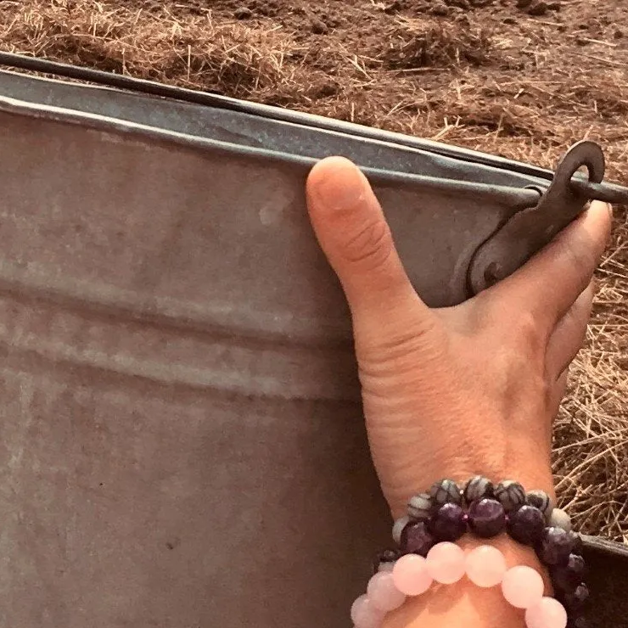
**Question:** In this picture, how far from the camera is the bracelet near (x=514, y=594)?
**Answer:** About 55.3 cm.

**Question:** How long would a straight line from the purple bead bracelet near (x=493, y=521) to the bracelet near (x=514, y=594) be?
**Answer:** About 2.3 cm.

